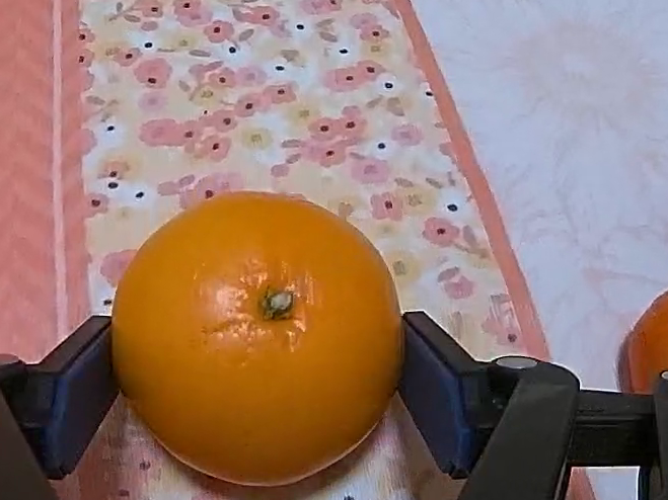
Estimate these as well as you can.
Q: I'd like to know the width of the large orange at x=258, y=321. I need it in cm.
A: Close to 5.3 cm.
